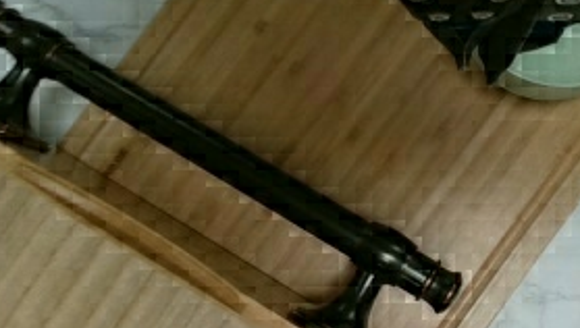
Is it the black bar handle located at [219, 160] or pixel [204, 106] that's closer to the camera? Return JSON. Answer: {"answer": "black bar handle located at [219, 160]"}
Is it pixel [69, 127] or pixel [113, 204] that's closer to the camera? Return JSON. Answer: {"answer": "pixel [113, 204]"}
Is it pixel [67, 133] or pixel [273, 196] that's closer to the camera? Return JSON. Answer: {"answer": "pixel [273, 196]"}
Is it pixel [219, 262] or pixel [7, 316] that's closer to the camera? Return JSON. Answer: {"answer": "pixel [219, 262]"}
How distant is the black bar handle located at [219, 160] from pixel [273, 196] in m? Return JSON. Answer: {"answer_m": 0.035}
